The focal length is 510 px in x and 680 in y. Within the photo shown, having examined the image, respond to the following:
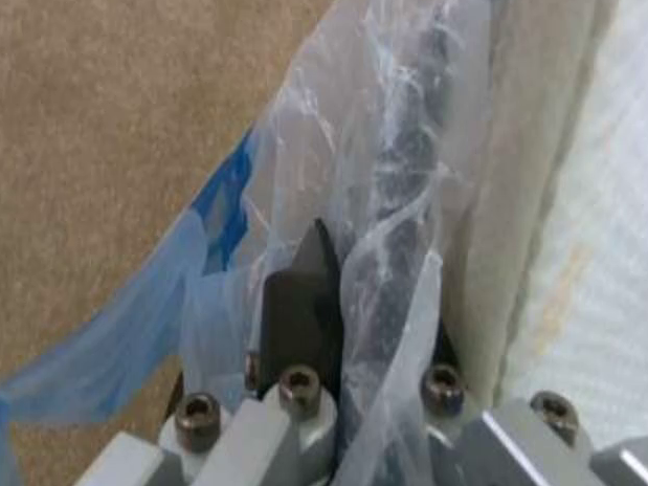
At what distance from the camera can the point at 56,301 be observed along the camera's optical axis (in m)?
0.328

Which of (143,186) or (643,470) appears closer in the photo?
(643,470)

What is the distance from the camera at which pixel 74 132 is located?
0.377 meters

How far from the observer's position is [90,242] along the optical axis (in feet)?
1.146

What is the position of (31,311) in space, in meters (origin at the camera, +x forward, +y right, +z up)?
(0.321, -0.191, -0.034)

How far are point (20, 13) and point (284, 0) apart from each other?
0.239 m

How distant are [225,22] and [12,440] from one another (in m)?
0.317

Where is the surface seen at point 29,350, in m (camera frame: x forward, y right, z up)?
(0.312, -0.188, -0.051)

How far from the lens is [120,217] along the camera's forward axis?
36.3 cm

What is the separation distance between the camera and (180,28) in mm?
450

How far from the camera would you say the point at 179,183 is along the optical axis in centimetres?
38.9

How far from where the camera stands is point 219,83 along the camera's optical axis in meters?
0.442

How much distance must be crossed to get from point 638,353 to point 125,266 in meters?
0.305

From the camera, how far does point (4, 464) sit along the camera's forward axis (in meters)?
0.286

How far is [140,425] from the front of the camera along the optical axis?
31.8 centimetres

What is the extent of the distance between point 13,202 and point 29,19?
0.432 feet

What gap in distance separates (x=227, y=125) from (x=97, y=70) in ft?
0.356

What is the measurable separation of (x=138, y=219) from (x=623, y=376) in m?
0.312

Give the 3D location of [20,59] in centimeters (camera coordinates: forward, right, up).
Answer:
(38.6, -23.7, 10.8)
